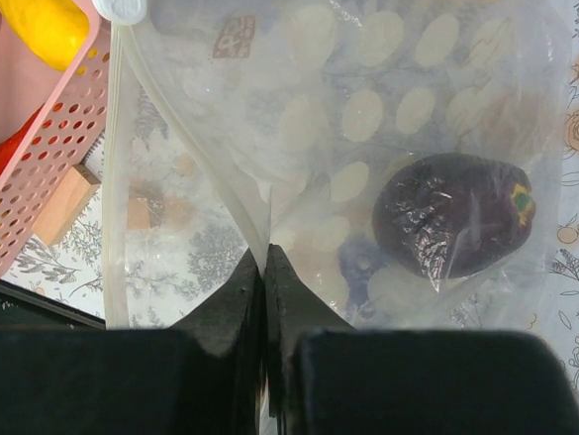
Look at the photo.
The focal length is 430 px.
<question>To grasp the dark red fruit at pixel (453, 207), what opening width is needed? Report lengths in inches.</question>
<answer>4.1 in.</answer>
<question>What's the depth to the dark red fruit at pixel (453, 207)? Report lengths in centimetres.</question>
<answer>28.8 cm.</answer>
